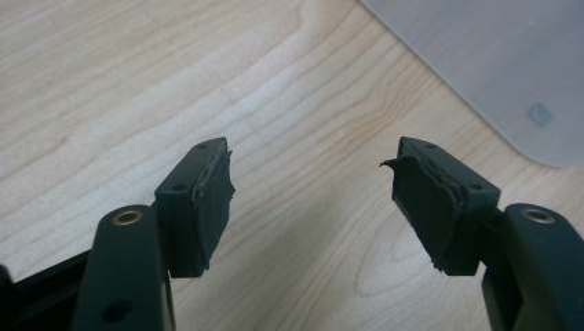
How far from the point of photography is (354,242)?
12.8 centimetres

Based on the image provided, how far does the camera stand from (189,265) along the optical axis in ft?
0.254

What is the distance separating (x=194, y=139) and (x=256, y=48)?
0.058 meters

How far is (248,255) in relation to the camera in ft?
0.401

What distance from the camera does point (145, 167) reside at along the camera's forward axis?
130 millimetres

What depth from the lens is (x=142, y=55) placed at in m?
0.147

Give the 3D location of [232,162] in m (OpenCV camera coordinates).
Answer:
(-0.027, -0.002, 0.134)

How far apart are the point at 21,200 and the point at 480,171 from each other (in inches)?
7.98

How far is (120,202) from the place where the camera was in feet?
0.407

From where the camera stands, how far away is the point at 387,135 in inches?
5.72

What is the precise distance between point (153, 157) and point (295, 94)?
0.072m

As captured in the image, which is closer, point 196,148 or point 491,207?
point 491,207

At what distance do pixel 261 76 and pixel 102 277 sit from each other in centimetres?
11.7

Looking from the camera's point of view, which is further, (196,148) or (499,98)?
(499,98)

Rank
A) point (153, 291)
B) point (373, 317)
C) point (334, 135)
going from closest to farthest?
point (153, 291), point (373, 317), point (334, 135)

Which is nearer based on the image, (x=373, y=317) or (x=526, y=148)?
(x=373, y=317)

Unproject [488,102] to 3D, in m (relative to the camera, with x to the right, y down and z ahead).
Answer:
(0.103, -0.033, 0.156)

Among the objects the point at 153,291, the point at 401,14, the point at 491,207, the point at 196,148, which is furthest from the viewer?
the point at 401,14

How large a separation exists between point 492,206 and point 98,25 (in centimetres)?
18.5

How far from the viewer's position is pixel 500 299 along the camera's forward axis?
6.5 centimetres

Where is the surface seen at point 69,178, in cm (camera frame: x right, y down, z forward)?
(-9.4, 0.5, 12.5)

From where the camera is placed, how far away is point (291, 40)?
0.158 m

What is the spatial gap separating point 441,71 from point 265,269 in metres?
0.135
